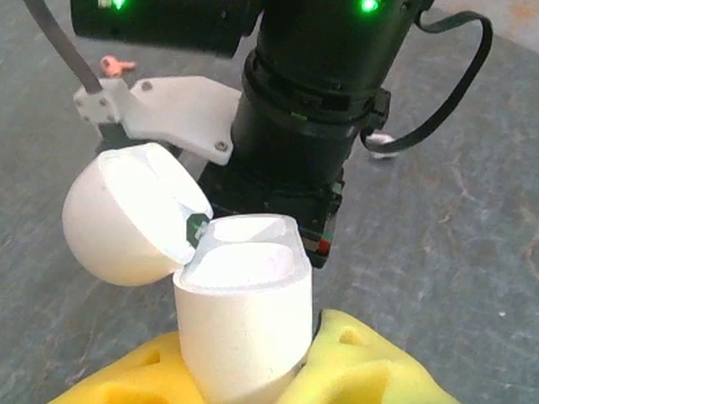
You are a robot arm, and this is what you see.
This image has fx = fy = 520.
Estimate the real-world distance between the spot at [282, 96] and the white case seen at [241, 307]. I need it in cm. ~14.7 cm
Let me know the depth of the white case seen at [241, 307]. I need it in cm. It's about 7.0 cm away.
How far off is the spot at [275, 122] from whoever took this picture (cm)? About 21.2 cm from the camera.
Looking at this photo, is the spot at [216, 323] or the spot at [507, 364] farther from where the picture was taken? That's the spot at [507, 364].
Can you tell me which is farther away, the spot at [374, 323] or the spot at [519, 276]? The spot at [519, 276], it's more distant.
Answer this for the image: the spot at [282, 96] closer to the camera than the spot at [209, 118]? yes
